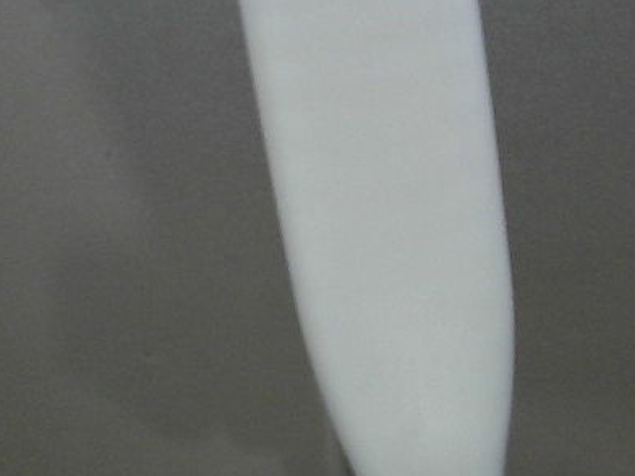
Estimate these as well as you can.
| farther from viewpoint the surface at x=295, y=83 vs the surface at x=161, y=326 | the surface at x=161, y=326 |
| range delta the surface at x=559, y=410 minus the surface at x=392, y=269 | 3 cm |
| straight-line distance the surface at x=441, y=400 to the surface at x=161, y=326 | 8 cm |
